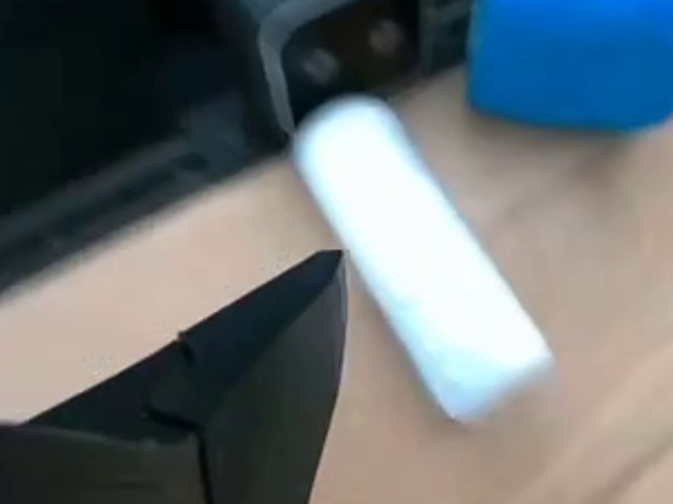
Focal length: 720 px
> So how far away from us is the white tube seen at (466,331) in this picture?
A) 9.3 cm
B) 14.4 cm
B)
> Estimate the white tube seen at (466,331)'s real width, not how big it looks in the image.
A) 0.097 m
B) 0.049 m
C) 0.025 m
C)
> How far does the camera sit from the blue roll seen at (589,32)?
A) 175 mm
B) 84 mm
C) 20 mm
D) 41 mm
A)
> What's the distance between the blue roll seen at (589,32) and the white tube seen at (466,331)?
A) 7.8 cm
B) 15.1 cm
A)
